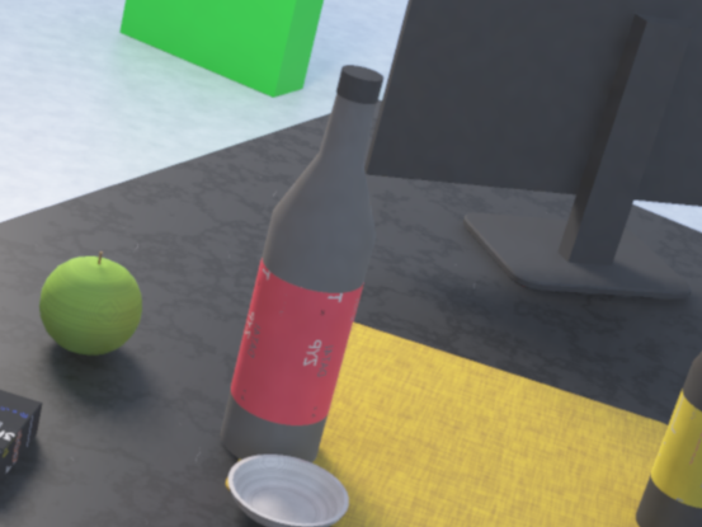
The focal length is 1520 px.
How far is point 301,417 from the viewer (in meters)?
1.111

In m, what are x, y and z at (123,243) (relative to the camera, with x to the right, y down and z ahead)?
(-0.213, -0.019, 1.424)

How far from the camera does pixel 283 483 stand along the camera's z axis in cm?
110.2

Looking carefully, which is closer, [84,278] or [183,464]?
[183,464]

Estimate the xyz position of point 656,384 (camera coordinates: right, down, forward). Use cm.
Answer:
(28.7, 11.3, 142.4)

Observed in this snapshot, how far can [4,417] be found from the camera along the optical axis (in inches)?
41.51

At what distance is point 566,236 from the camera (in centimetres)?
162.7

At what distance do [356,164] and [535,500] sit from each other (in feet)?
1.026

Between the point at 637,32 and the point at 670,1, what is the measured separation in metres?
0.052

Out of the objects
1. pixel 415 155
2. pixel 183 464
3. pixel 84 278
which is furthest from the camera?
pixel 415 155

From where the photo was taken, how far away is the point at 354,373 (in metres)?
1.294

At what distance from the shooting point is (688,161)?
1646 millimetres

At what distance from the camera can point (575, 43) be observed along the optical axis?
153.0cm

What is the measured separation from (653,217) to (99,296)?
2.886 feet

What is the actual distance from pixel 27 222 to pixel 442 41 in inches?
17.09

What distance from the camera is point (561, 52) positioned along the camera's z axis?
153.0 centimetres
